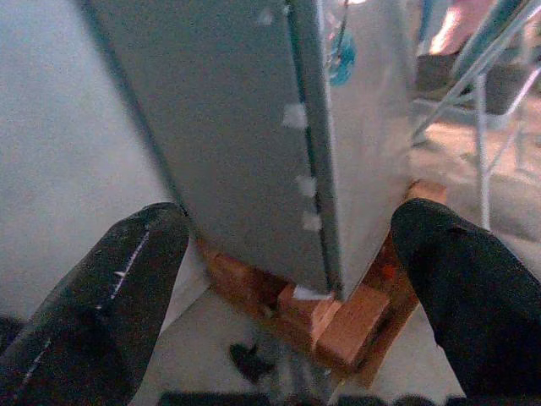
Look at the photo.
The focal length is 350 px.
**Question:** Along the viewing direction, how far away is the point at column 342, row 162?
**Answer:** 54.4cm

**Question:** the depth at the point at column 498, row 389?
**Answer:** 6.4cm

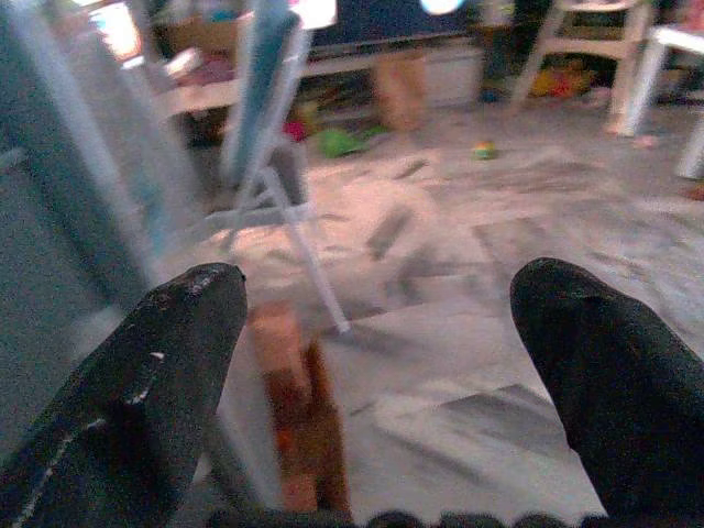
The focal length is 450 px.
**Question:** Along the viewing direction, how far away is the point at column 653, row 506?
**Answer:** 6.5cm

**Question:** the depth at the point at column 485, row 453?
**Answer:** 92.1cm

